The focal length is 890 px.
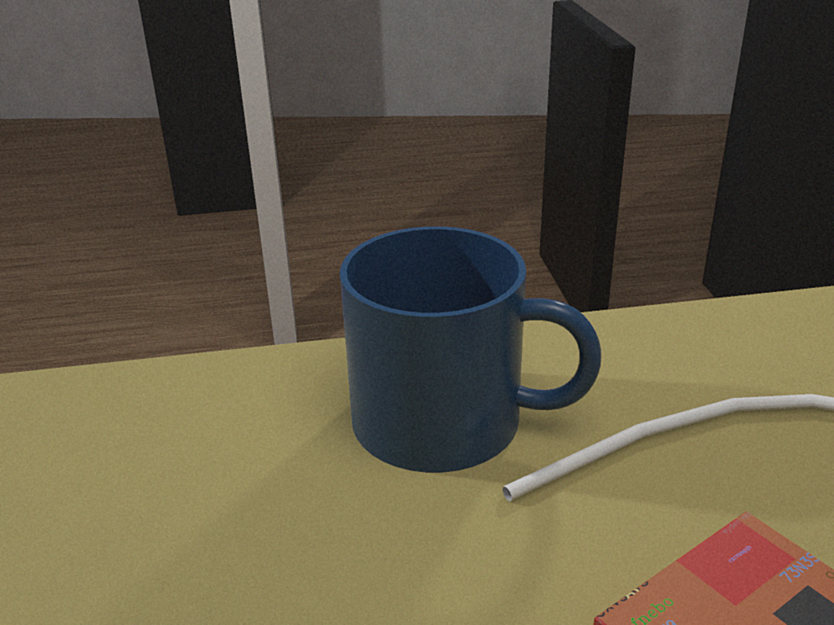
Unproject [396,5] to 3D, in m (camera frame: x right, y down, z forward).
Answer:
(-0.066, -0.982, 2.837)

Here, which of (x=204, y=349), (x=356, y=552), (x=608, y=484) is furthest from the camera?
(x=204, y=349)

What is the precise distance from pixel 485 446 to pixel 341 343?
0.128 metres

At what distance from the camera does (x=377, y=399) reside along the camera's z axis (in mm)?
400

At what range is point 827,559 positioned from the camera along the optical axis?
14.23 inches

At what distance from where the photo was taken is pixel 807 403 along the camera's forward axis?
17.36 inches

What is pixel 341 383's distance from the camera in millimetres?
472

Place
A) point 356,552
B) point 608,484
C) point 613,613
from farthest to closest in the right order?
point 608,484
point 356,552
point 613,613

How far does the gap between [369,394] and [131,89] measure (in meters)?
2.904

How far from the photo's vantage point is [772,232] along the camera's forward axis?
73.47 inches

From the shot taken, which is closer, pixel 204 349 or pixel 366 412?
pixel 366 412

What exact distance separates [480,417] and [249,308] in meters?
1.624

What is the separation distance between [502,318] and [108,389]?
22.4 centimetres

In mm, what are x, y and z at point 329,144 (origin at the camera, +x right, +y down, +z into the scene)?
(-278, -534, 2819)

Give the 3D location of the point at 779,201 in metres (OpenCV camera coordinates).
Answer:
(0.747, -0.229, 1.829)

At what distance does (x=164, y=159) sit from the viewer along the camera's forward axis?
274.7 centimetres

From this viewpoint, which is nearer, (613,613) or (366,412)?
(613,613)

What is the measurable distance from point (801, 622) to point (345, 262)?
23.4 cm

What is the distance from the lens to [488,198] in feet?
8.016

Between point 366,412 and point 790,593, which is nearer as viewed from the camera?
point 790,593

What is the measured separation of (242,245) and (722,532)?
1997 mm

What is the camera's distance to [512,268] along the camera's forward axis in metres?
0.414

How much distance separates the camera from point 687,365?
47.9cm
